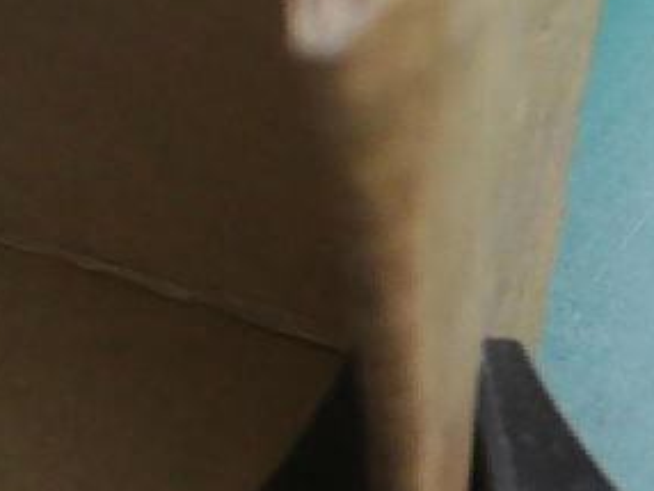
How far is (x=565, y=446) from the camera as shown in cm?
9.7

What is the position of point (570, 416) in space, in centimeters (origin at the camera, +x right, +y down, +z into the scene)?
(5.4, 3.8, 25.1)

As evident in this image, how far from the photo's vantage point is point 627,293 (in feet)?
0.860

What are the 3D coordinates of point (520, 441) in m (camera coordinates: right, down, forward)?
(0.016, 0.017, 0.097)

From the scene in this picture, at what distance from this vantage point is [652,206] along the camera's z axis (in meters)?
0.271

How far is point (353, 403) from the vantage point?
0.342ft

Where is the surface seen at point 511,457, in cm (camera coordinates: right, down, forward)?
(1.5, 1.7, 9.4)

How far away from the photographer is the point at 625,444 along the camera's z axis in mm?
248

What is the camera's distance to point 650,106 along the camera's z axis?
11.13 inches

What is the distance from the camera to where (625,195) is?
0.894ft

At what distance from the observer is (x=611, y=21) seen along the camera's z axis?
0.965ft

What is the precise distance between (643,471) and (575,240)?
55mm

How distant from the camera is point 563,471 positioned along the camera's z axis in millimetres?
93
